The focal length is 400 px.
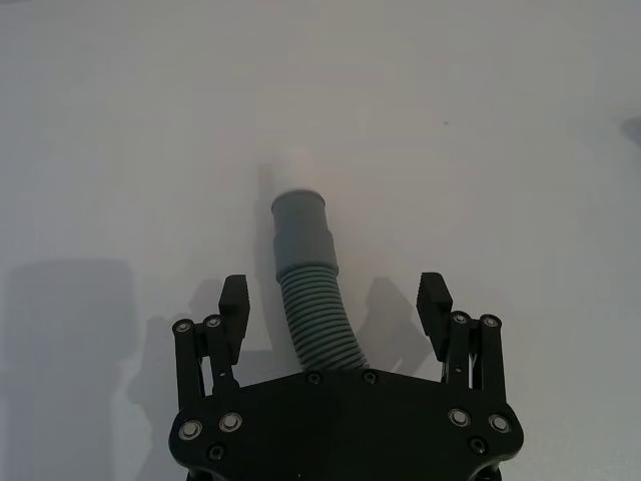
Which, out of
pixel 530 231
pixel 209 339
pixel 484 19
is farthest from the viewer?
pixel 484 19

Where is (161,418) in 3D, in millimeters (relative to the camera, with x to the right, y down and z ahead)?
(-61, 69, 152)

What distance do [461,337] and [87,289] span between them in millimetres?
156

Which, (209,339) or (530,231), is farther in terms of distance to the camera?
(530,231)

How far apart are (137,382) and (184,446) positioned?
0.079 m

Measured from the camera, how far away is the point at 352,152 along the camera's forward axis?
0.684 ft

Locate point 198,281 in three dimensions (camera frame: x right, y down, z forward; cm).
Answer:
(-5.5, 1.8, 17.9)

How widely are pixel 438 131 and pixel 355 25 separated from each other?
0.098 metres

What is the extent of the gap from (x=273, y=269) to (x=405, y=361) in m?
0.070

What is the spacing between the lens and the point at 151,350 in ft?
0.534

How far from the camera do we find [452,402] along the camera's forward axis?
0.327 ft

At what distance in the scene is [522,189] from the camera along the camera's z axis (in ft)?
0.630

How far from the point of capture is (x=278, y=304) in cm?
17.3

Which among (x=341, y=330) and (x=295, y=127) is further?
(x=295, y=127)

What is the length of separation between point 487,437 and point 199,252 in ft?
0.460

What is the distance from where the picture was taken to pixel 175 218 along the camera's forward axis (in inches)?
7.58

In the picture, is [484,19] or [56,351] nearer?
[56,351]

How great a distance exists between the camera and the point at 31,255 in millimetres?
177

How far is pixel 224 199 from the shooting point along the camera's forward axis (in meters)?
0.197

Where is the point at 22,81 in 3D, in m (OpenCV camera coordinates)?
(-0.167, -0.090, 0.219)

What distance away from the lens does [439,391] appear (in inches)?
4.05

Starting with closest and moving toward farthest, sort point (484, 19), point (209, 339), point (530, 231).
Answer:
point (209, 339) < point (530, 231) < point (484, 19)

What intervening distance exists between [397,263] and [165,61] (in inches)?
7.11
